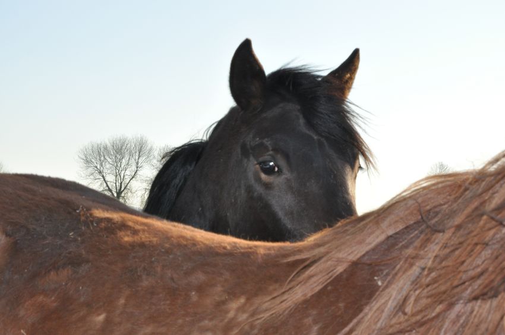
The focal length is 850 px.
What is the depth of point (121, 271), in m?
1.381
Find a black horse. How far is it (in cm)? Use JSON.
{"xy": [269, 157], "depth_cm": 222.4}
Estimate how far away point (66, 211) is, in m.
1.542
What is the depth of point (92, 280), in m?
1.386
